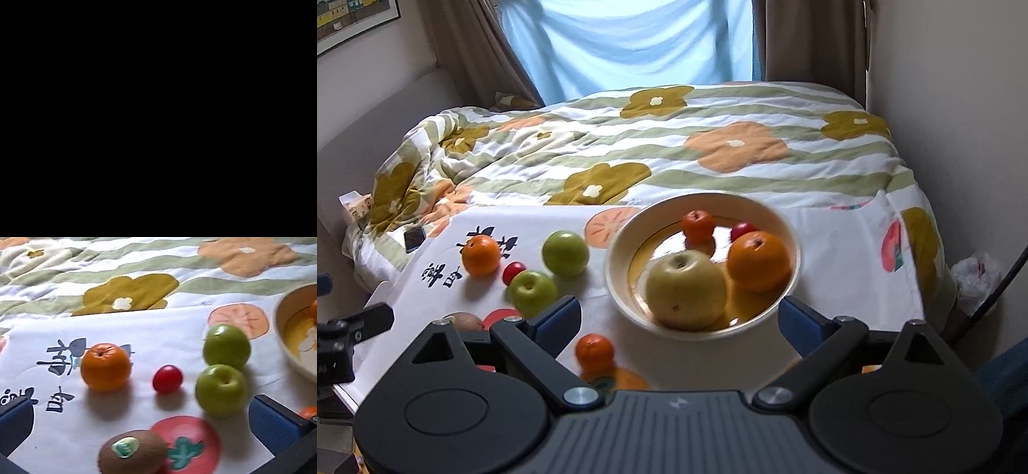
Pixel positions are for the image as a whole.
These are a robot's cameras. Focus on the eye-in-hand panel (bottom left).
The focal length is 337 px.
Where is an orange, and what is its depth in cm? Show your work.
Position in the image: (105, 366)
Edge pixels: (80, 371), (131, 364)
Size in pixels = √((131 - 80)² + (371 - 364)²) = 51 px
Actual size ≈ 5.8 cm
Distance = focal length × actual size / size in pixels = 337 × 5.8 / 51 = 38.3 cm
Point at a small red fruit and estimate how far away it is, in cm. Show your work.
Position in the image: (168, 378)
Edge pixels: (151, 379), (183, 379)
Size in pixels = 183 - 151 = 32 px
Actual size ≈ 3.4 cm
Distance = focal length × actual size / size in pixels = 337 × 3.4 / 32 = 35.8 cm
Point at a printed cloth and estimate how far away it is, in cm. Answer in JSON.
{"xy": [74, 335], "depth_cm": 47.1}
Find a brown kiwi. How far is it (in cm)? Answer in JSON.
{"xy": [131, 455], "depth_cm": 27.2}
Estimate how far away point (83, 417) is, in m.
0.356
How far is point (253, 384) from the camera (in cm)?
35.5
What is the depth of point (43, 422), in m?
0.355
